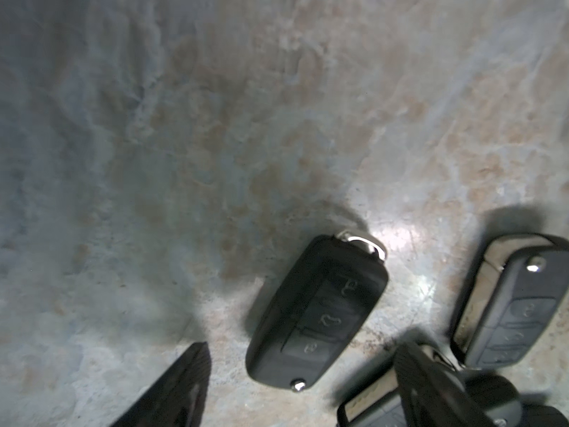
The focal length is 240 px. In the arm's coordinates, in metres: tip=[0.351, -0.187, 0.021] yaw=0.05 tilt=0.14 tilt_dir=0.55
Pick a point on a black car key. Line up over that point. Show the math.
Black car key: at (317, 313)
Where the gripper would land: (301, 352)
Error right in the picture: about 0.005 m
Error up in the picture: about 0.021 m
Picture right, in the arm's axes = (cos(yaw), sin(yaw)) = (cos(0.05), sin(0.05)) = (0.999, 0.050)
Picture up, in the arm's axes = (-sin(yaw), cos(yaw)) = (-0.050, 0.999)
Move = error right * picture right + error up * picture up = 0.005 * (0.999, 0.050) + 0.021 * (-0.050, 0.999) = (0.004, 0.021) m
New position = tip + move = (0.351, -0.187) + (0.004, 0.021) = (0.355, -0.166) m
Distance to move = sqrt(0.004^2 + 0.021^2) = 0.021 m
Already lined up (within 0.02 m)? 0.021 >= 0.02, so no
